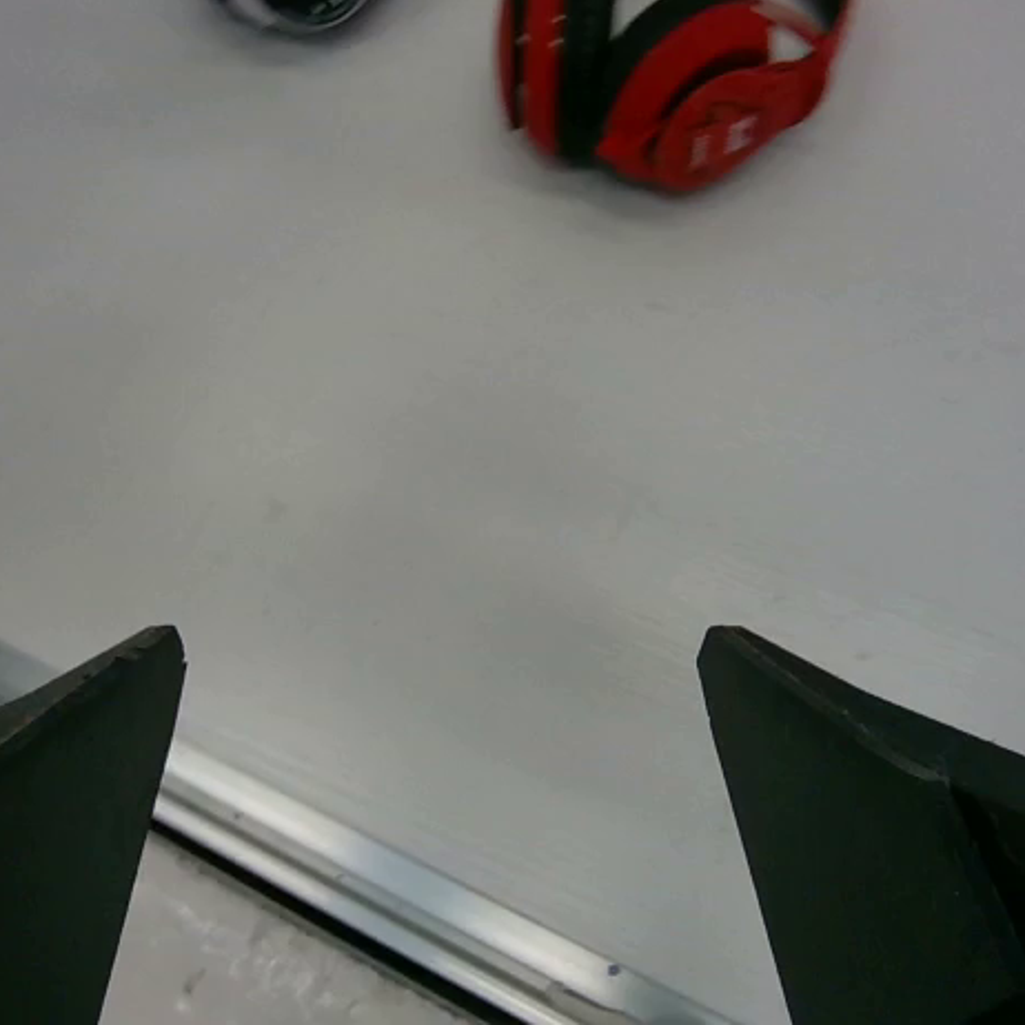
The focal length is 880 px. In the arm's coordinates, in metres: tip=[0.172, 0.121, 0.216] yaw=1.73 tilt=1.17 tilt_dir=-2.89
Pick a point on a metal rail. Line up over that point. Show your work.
Metal rail: pixel (353, 870)
Where the gripper would land: (571, 722)
Gap right in the image ≈ -0.094 m
Gap up in the image ≈ -0.058 m
Image right, in the arm's axes = (cos(yaw), sin(yaw)) = (cos(1.73), sin(1.73)) = (-0.159, 0.987)
Image up, in the arm's axes = (-sin(yaw), cos(yaw)) = (-0.987, -0.159)
Move = gap right × image right + gap up × image up = -0.094 × (-0.159, 0.987) + (-0.058) × (-0.987, -0.159) = (0.072, -0.084) m
New position = tip + move = (0.172, 0.121) + (0.072, -0.084) = (0.244, 0.037) m
Distance to move = √(0.072² + (-0.084)²) = 0.111 m
Lined up before moving (within 0.02 m)? 0.111 ≥ 0.02, so no
